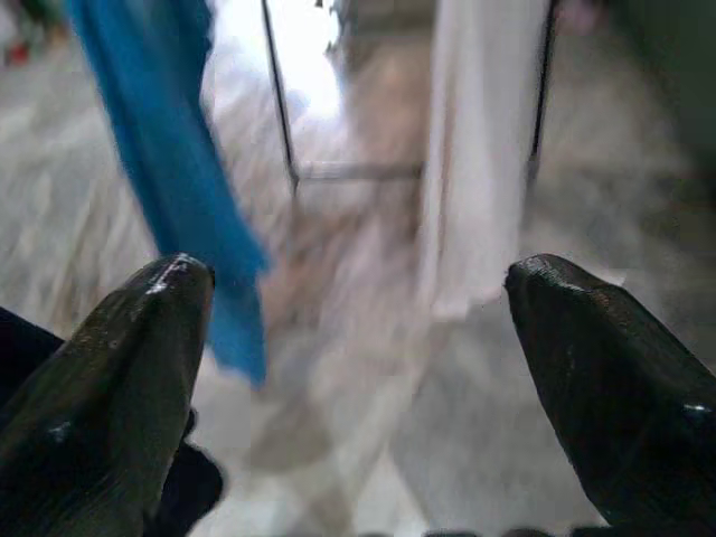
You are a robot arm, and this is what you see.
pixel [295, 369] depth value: 32.3 in
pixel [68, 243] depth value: 43.5 in
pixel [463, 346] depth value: 31.5 in
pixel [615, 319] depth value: 2.7 in
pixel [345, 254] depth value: 37.6 in
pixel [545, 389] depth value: 3.4 in
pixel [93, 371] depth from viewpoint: 2.4 in
